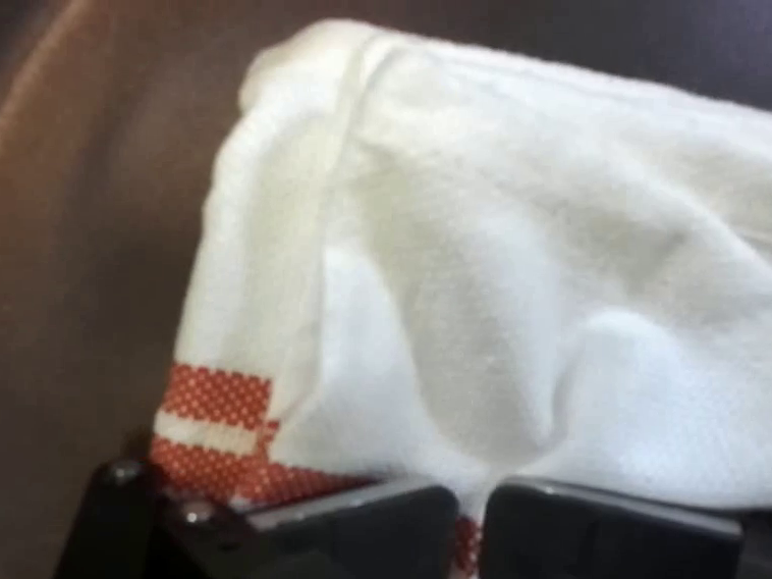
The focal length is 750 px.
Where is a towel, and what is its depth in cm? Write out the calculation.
Location: (557, 254)
Edges: (549, 477), (569, 67)
Size in the image = √((569 - 549)² + (477 - 67)²) = 410 px
Real size ≈ 7.1 cm
Distance = focal length · real size / size in the image = 750 · 7.1 / 410 = 13.0 cm
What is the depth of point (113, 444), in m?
0.152
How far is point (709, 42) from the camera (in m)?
0.145
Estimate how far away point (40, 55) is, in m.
0.143
